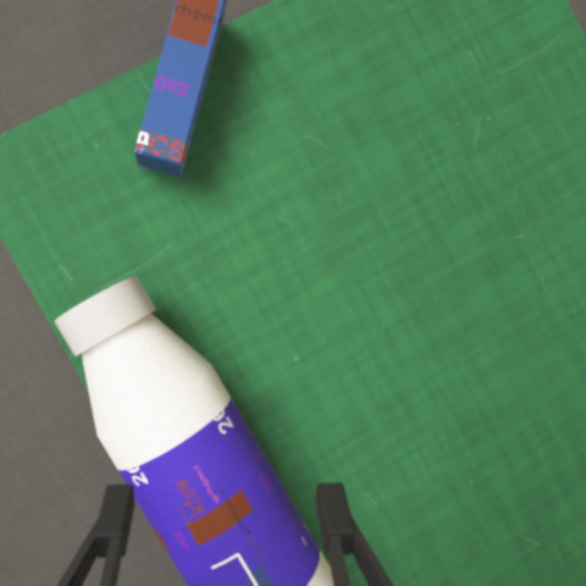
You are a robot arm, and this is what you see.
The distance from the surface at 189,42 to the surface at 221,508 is 152 millimeters.
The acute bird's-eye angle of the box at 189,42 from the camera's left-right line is 75°.
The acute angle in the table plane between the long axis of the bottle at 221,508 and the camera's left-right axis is 60°.
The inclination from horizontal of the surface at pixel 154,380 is 23°.
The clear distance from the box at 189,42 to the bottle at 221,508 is 40 millimeters.
